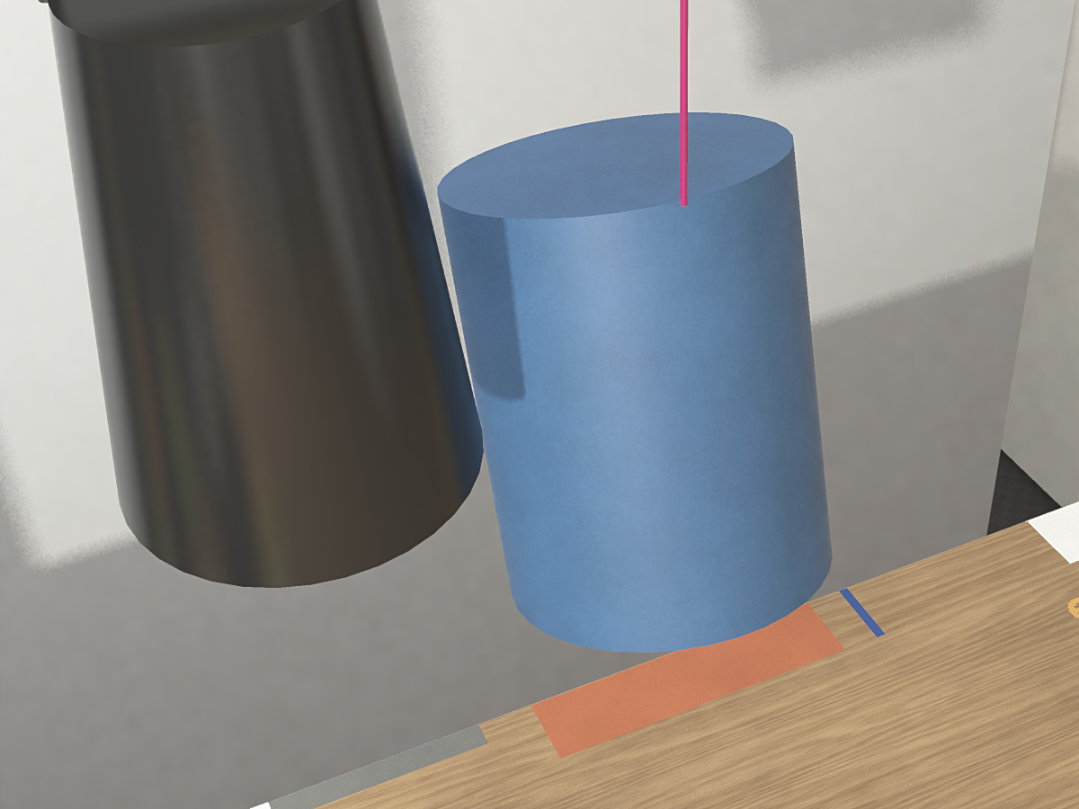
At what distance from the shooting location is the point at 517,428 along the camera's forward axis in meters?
0.355

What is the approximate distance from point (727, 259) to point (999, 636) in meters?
0.319

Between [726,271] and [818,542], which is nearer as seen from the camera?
[726,271]

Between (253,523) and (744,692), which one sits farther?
(744,692)

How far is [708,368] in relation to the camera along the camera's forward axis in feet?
1.108

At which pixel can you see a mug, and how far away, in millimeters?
[644,377], 336 millimeters

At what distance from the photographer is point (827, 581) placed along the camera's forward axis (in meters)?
1.198

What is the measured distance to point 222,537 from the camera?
290 mm

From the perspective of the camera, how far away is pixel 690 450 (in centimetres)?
34.3

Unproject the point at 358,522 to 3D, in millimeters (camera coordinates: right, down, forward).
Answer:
(-33, 21, 291)

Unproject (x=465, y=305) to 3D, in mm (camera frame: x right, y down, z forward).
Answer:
(-16, -22, 356)

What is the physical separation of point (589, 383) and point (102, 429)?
57.8cm

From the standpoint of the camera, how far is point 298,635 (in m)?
1.009

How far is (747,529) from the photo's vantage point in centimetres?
35.5

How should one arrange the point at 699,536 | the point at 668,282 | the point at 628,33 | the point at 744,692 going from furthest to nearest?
the point at 628,33 > the point at 744,692 > the point at 699,536 > the point at 668,282

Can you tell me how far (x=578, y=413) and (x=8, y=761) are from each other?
0.741 metres

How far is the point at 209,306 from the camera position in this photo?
263mm

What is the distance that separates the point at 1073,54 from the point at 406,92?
2.360 feet
